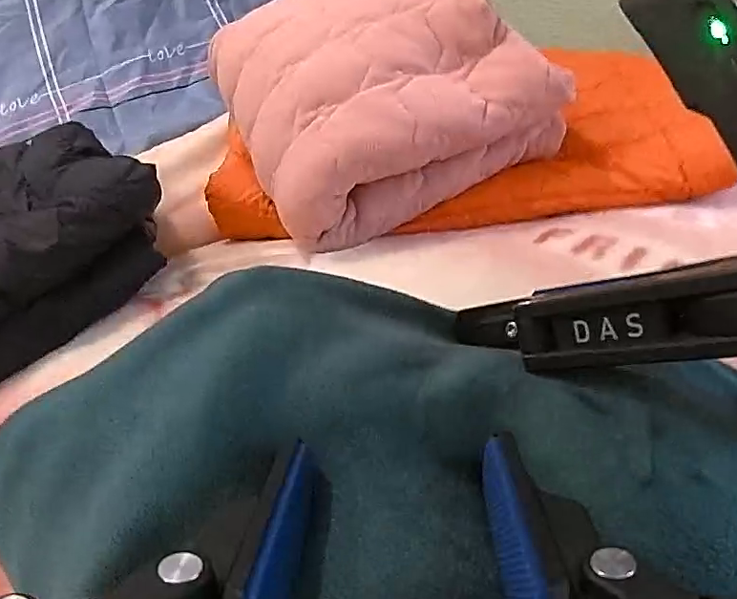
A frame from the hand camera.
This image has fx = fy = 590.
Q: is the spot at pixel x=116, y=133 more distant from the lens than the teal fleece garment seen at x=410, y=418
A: yes
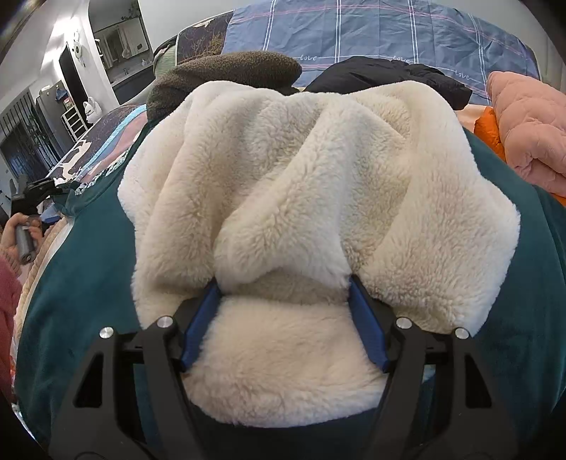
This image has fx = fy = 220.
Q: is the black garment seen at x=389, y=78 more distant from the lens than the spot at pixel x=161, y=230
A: yes
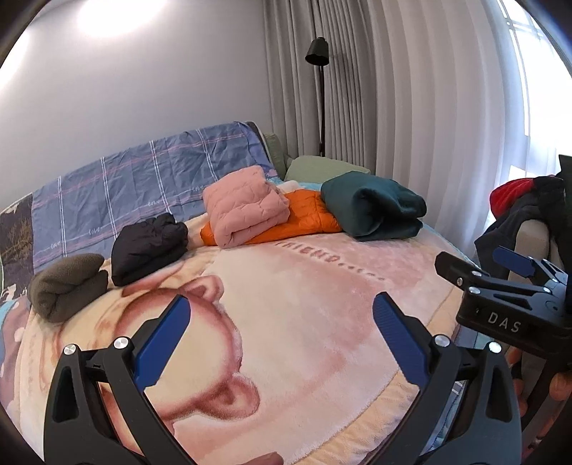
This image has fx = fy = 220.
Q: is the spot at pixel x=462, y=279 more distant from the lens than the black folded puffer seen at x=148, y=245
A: no
